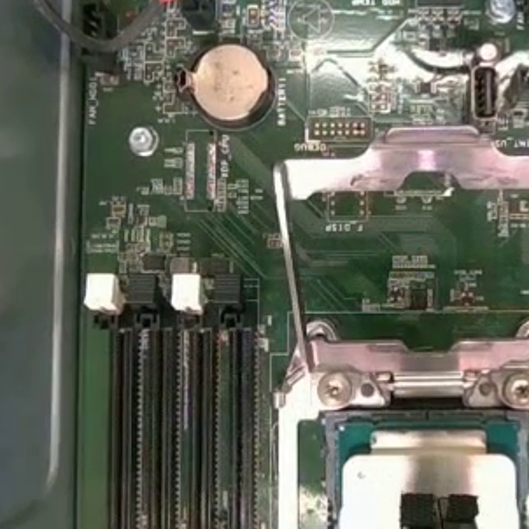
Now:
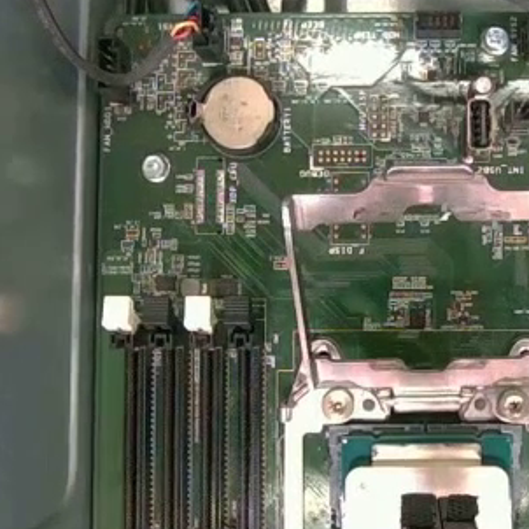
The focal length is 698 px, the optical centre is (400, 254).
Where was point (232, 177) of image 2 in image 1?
[223, 151]
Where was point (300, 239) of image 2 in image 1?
[294, 213]
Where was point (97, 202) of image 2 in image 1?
[81, 177]
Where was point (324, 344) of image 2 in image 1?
[321, 325]
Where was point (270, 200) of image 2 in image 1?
[263, 174]
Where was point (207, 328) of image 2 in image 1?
[196, 307]
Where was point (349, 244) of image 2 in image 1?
[347, 221]
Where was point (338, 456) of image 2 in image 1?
[335, 444]
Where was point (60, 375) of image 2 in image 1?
[41, 358]
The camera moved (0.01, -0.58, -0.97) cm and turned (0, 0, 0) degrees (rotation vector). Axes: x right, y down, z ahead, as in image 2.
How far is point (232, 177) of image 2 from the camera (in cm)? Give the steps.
Same point in image 1: (223, 151)
Lens distortion: small
With the camera's turn undone = (223, 151) rotated by (0, 0, 0) degrees = (223, 151)
Shift in y = 151 - 177 = -26 px
Pixels from centre = 151 - 254 = -103 px
Depth = (focal length * move down - pixels from centre * move ahead) / shift = (698 * (-0.58) - (-103) * (-0.97)) / (-26) = (-404.84 - 99.91) / (-26) = -504.75 / (-26) = 19.4 cm
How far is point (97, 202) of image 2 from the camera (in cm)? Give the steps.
Same point in image 1: (81, 177)
Lens distortion: small
With the camera's turn undone = (81, 177) rotated by (0, 0, 0) degrees = (81, 177)
Shift in y = 177 - 202 = -25 px
Pixels from centre = 177 - 254 = -77 px
Depth = (focal length * move down - pixels from centre * move ahead) / shift = (698 * (-0.58) - (-77) * (-0.97)) / (-25) = (-404.84 - 74.69) / (-25) = -479.53 / (-25) = 19.2 cm
